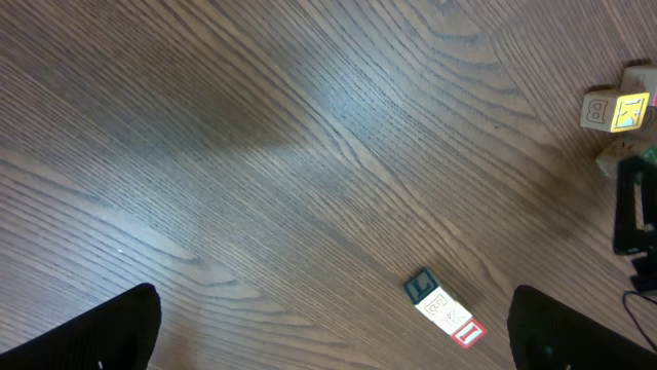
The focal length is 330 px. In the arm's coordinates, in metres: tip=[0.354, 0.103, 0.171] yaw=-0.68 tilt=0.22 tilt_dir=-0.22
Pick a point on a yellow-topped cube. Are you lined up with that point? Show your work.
Yellow-topped cube: pixel (612, 108)
Where the gripper would land: (283, 149)
Error right in the picture ~ 0.264 m
Error up in the picture ~ 0.032 m
Picture right, in the arm's axes = (cos(yaw), sin(yaw)) = (cos(-0.68), sin(-0.68)) = (0.778, -0.629)
Picture up, in the arm's axes = (-sin(yaw), cos(yaw)) = (0.629, 0.778)
Move = error right * picture right + error up * picture up = 0.264 * (0.778, -0.629) + 0.032 * (0.629, 0.778) = (0.226, -0.141) m
New position = tip + move = (0.354, 0.103) + (0.226, -0.141) = (0.580, -0.038) m
Distance to move = sqrt(0.226**2 + (-0.141)**2) = 0.266 m
Lined up (within 0.02 m)? 0.266 >= 0.02, so no
